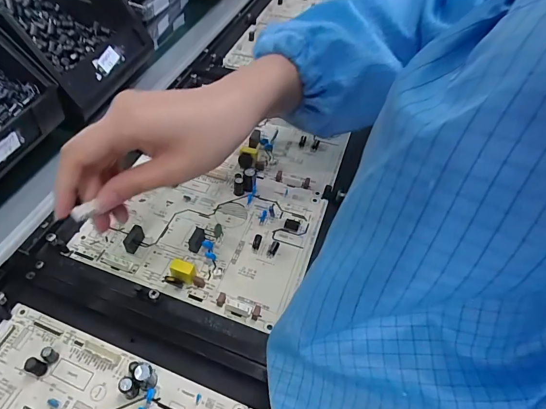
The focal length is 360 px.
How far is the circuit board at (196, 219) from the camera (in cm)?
34.7
